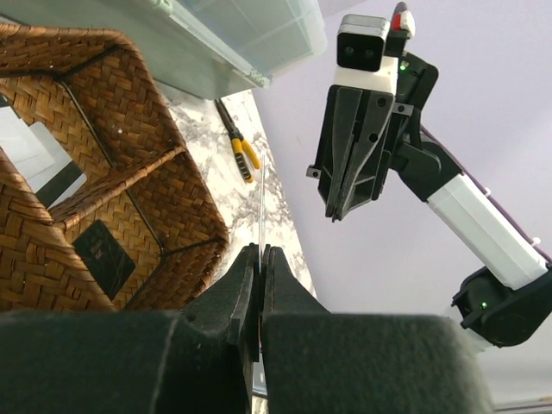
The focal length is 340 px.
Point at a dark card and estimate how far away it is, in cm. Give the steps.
Location: (104, 256)
Endpoints: (84, 232), (123, 283)
Size in the image = √((123 - 84)² + (283 - 232)²) = 64 px
Real size ≈ 5.2 cm
Distance from the camera = focal length · real size / size in the image = 340 · 5.2 / 64 = 27.6 cm
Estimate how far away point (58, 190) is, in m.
0.248
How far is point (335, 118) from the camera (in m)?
0.304
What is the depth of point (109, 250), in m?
0.278
